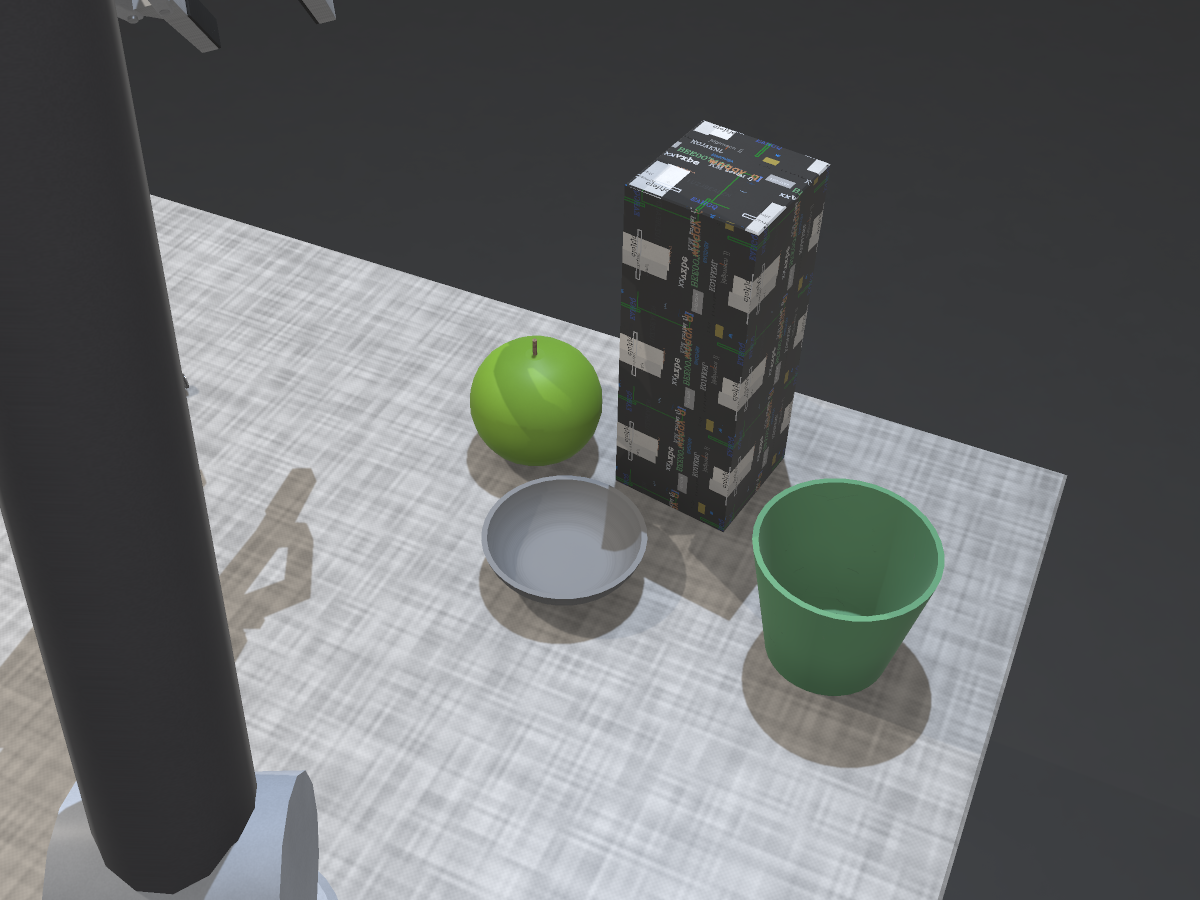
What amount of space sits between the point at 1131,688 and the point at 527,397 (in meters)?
1.04

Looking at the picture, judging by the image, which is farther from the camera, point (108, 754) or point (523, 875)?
point (523, 875)

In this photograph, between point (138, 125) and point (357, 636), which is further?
point (138, 125)

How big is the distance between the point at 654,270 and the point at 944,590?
0.771ft

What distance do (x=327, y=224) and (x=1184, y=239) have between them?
1396mm

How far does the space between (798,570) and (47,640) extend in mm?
391

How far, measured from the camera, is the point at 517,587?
2.161ft

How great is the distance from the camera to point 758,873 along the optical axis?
0.58 metres

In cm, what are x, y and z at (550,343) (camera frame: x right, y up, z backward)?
(-2.8, 6.0, -73.2)

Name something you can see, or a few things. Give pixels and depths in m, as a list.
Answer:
- box (713, 317): 0.629 m
- cup (843, 573): 0.675 m

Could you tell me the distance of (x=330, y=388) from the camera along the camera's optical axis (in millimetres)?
805

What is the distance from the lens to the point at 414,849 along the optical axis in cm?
58.3

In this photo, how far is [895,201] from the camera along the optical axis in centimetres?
218.3

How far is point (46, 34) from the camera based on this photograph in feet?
0.98

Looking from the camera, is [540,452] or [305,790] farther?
[540,452]

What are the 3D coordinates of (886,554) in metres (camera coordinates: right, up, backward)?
(0.144, -0.053, -0.654)

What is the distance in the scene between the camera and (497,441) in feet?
2.38

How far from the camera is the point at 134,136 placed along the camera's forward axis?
335 millimetres
